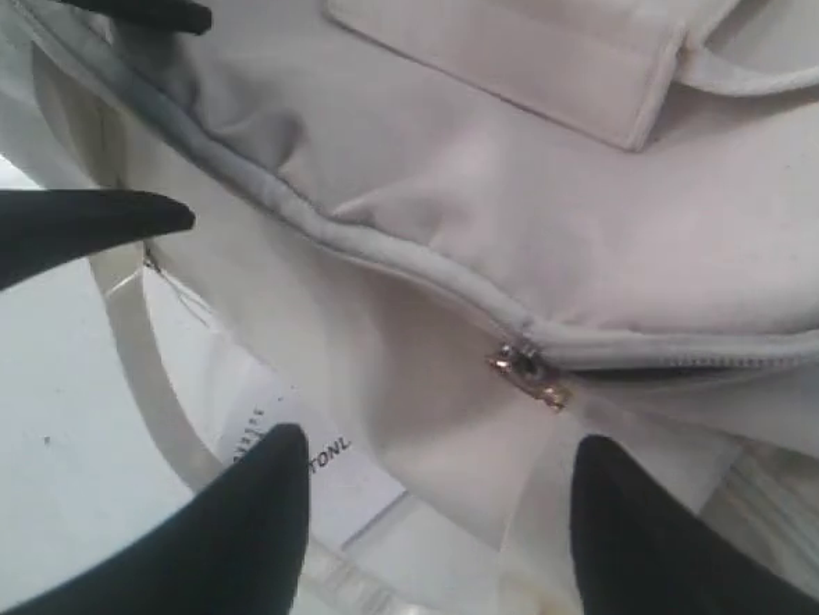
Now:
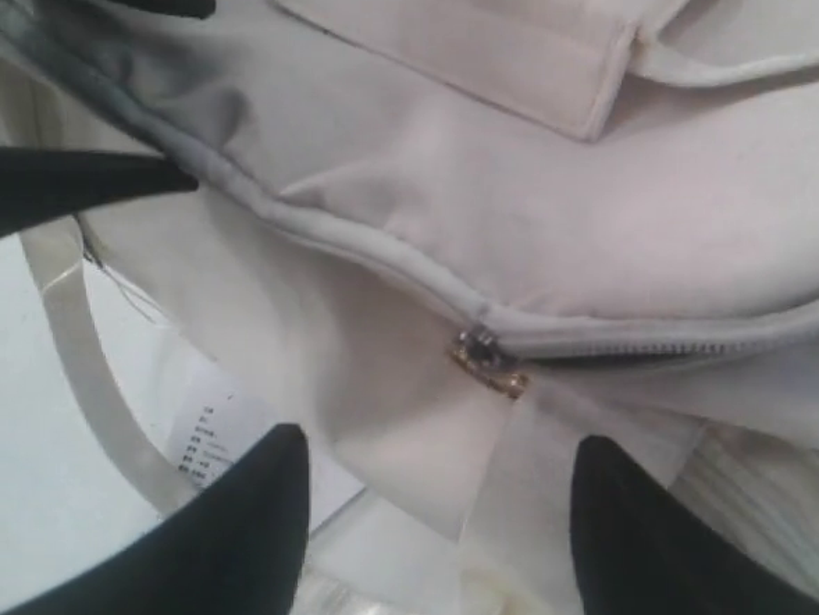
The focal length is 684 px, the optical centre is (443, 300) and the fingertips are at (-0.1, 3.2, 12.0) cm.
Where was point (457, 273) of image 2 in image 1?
[501, 287]
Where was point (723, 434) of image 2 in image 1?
[760, 452]
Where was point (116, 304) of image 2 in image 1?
[173, 308]
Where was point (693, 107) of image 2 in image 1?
[739, 116]
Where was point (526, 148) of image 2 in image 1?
[566, 161]
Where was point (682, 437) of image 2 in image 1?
[719, 453]
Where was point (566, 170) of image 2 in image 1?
[606, 183]
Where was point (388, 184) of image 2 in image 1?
[435, 200]
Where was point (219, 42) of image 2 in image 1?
[278, 63]
